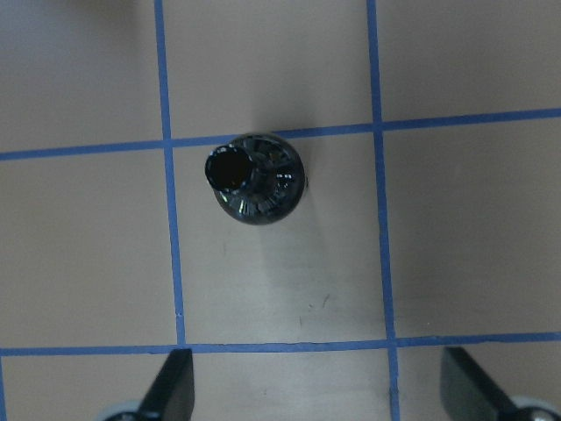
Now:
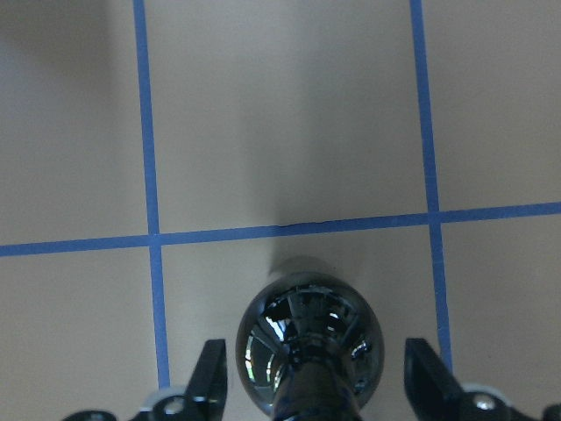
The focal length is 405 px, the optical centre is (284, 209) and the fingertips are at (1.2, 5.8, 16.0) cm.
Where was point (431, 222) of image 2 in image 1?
[375, 130]
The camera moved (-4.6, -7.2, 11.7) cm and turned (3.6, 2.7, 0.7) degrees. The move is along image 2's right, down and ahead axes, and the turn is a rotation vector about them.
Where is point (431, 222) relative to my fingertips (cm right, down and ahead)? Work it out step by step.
Match in image 1: (375, 130)
Lens distortion: small
With the camera's turn undone = (375, 130) rotated by (-3.6, -2.7, -0.7) degrees = (354, 156)
Parallax in x = 354 - 431 = -77 px
Pixels from centre = 354 - 284 = 70 px
Depth = (focal length * move right - pixels from centre * move ahead) / parallax = (405 * (-4.6) - 70 * 11.7) / (-77) = (-1863 - 819) / (-77) = -2682 / (-77) = 34.8 cm
Right of the camera = (x - centre x) * depth / focal length = (431 - 284) * 34.8 / 405 = 12.6 cm
Down from the camera = (y - centre y) * depth / focal length = (222 - 209) * 34.8 / 405 = 1.1 cm
From the fingertips = (right, down, depth) - fingertips = (12.6, 1.1, 34.8) - (1.2, 5.8, 16.0) = (11.4, -4.7, 18.8) cm
If I closed now, would that point be between the fingertips? no
